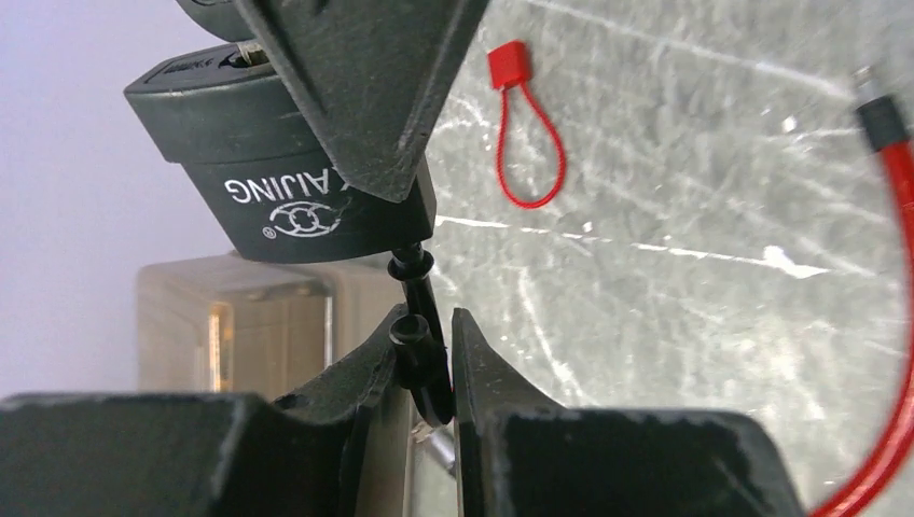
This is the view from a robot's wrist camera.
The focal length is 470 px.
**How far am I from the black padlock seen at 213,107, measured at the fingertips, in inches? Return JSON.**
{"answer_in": 3.4}

